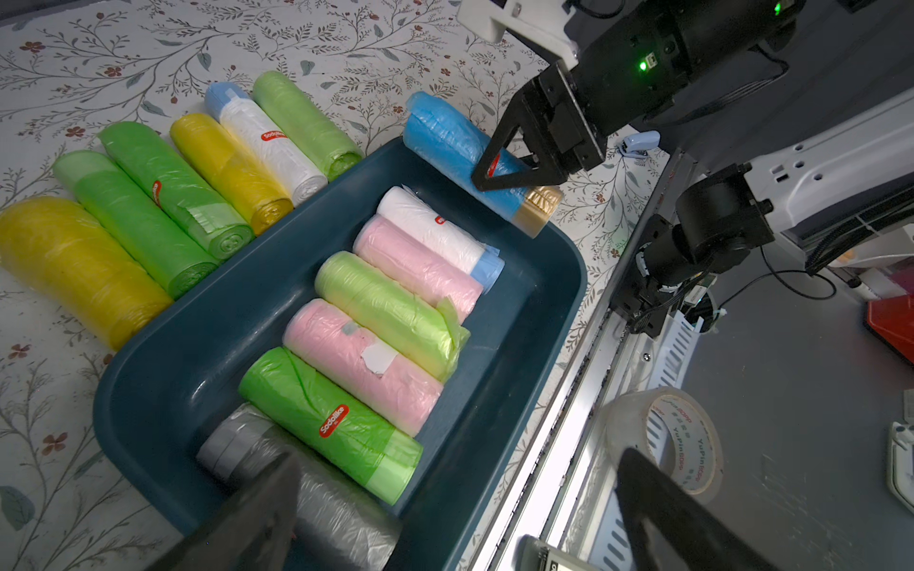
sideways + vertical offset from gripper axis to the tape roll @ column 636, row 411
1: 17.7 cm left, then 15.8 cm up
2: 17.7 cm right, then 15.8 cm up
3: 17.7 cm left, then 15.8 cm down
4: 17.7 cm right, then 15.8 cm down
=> 4
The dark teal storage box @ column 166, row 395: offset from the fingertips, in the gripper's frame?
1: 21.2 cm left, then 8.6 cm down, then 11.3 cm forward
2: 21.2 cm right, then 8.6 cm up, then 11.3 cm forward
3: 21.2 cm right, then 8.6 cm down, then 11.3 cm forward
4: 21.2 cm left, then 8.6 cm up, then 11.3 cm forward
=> 1
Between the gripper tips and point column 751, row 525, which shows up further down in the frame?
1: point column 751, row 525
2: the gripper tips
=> 1
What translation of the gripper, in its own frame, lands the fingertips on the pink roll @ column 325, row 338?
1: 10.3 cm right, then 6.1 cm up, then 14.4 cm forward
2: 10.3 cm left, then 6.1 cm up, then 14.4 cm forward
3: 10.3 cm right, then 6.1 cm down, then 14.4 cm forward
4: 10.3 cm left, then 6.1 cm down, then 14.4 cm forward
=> 4
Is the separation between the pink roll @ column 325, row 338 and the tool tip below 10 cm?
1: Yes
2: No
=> 2
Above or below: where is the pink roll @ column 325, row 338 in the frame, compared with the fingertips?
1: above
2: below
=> 1
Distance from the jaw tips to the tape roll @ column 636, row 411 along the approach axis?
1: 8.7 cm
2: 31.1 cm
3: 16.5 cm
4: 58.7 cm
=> 3
